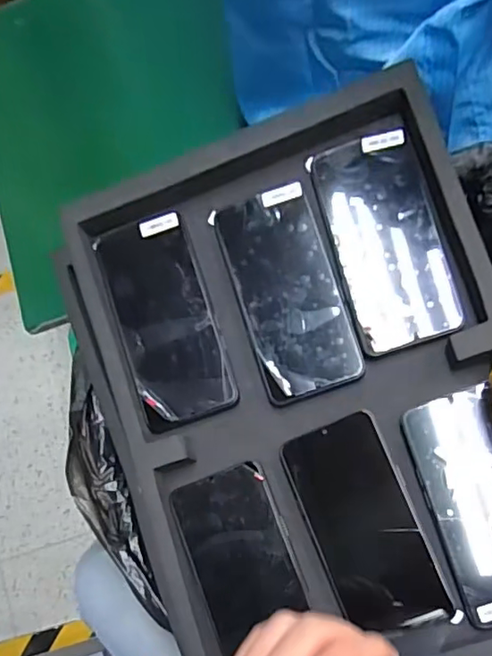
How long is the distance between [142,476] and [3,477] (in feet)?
2.90

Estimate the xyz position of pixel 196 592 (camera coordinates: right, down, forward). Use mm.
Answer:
(-36, 198, 381)

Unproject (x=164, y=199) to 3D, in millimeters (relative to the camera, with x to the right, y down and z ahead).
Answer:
(-61, -86, 501)

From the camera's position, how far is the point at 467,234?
16.84 inches

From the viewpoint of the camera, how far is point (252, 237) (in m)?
0.48

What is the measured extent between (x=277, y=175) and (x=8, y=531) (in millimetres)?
963

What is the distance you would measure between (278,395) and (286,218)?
0.452 ft

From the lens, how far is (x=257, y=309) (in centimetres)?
46.0

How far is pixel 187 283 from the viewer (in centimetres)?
47.9

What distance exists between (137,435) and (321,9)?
0.36m

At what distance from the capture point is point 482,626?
0.33 metres

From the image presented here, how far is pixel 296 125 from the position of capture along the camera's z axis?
491 mm

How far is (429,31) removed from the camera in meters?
0.50

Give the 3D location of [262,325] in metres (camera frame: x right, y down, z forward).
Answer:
(0.015, 0.008, 0.453)

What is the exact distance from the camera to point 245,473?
407 mm

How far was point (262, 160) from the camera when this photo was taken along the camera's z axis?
0.50 meters
